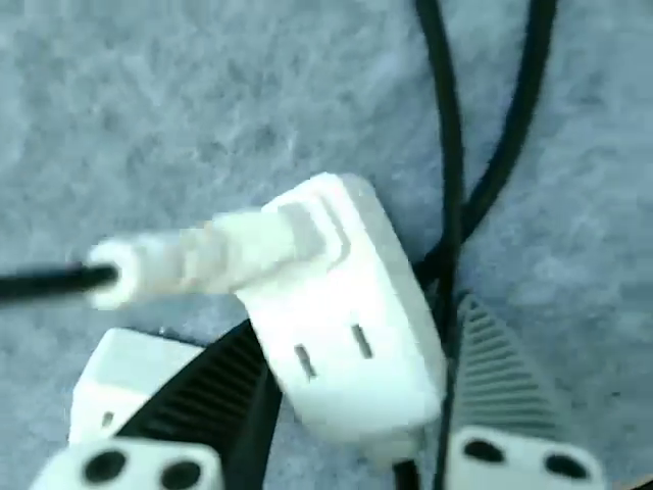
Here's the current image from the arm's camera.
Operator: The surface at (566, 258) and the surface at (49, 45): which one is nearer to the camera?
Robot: The surface at (49, 45).
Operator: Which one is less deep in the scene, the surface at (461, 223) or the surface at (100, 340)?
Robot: The surface at (461, 223).
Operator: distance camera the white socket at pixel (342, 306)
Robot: Roughly 8.8 centimeters.
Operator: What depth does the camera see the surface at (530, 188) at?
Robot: Roughly 9.5 centimeters.
